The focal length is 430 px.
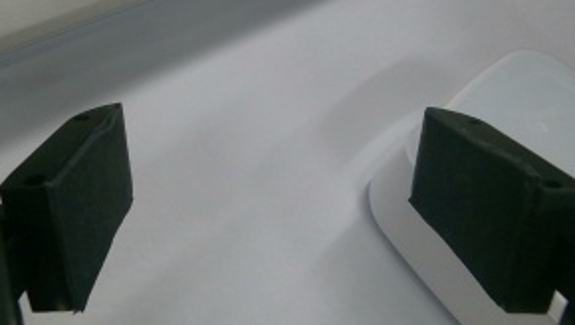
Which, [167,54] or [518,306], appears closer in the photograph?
[518,306]

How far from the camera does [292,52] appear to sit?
0.254 m

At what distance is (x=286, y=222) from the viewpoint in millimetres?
204

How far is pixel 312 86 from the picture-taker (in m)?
0.248

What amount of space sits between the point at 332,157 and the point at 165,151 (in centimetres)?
8.7

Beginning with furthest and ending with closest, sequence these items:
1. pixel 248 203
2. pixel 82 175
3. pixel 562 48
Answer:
1. pixel 562 48
2. pixel 248 203
3. pixel 82 175

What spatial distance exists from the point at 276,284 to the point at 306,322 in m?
0.020

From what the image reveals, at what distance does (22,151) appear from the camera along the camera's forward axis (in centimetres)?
17.3

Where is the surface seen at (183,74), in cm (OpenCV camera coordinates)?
(-5.5, -4.6, 22.0)

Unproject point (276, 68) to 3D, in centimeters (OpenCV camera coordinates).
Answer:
(-0.7, -5.4, 24.4)

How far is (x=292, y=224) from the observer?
0.671 feet

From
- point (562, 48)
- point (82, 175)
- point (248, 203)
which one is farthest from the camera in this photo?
point (562, 48)

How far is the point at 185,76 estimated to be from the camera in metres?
0.220

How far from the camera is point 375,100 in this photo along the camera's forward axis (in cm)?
26.1

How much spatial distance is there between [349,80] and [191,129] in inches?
4.14

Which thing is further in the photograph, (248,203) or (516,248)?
(248,203)

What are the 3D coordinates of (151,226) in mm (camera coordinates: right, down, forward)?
(-58, 27, 180)

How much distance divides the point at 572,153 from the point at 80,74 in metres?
0.227

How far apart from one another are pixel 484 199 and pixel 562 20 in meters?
0.366

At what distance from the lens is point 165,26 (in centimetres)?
23.0

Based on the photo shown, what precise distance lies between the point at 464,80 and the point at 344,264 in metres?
0.166

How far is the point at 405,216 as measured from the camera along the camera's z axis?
212 mm

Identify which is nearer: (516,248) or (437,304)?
(516,248)
